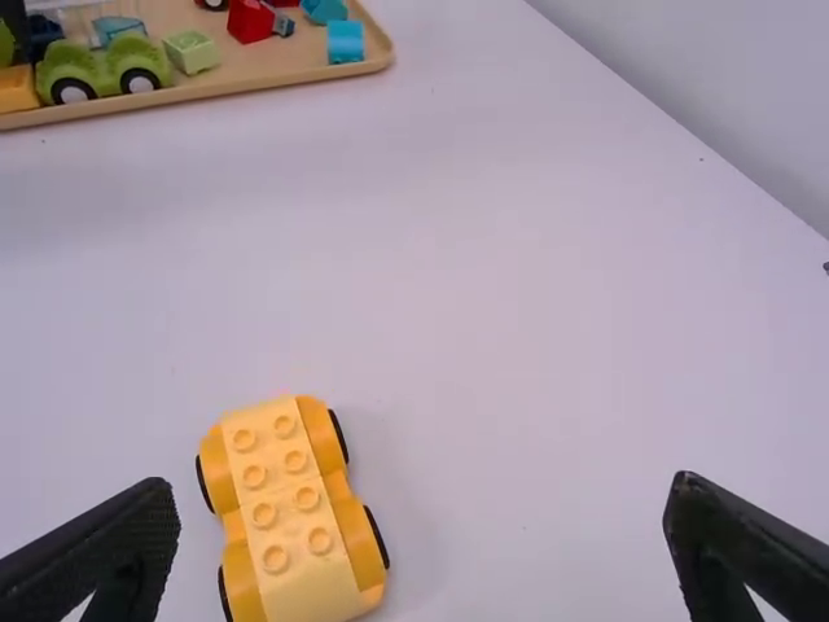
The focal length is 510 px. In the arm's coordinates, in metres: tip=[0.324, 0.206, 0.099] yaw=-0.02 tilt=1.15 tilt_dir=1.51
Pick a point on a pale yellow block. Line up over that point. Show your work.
Pale yellow block: pixel (303, 570)
Where the gripper would land: below the image
Offset right in the image: about -0.034 m
Offset up in the image: about 0.011 m
Image right, in the arm's axes = (cos(yaw), sin(yaw)) = (cos(-0.02), sin(-0.02)) = (1.000, -0.020)
Image up, in the arm's axes = (-sin(yaw), cos(yaw)) = (0.020, 1.000)
Move = offset right * image right + offset up * image up = -0.034 * (1.000, -0.020) + 0.011 * (0.020, 1.000) = (-0.034, 0.012) m
New position = tip + move = (0.324, 0.206) + (-0.034, 0.012) = (0.290, 0.218) m
Length of the move = sqrt((-0.034)^2 + 0.012^2) = 0.036 m
Lined up to begin with (within 0.02 m)? 0.036 >= 0.02, so no
